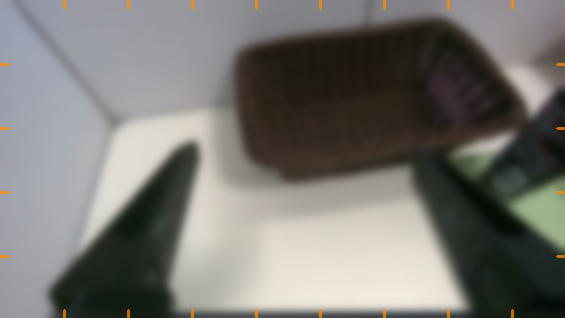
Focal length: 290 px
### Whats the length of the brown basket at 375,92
29.8 cm.

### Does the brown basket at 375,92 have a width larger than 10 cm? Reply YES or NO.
YES.

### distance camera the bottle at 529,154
27.1 cm.

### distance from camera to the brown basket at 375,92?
44.0 cm.

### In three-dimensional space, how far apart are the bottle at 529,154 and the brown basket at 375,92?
21.6 cm.

